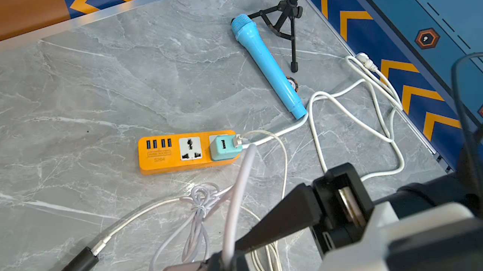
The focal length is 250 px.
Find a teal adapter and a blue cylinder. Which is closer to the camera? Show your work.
Teal adapter: pixel (223, 149), depth ≈ 36.7 cm
Blue cylinder: pixel (245, 30), depth ≈ 51.3 cm
Depths: 36.7 < 51.3
Closer: teal adapter
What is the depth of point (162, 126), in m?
0.43
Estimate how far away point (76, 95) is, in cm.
41.0
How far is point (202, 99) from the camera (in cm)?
47.4
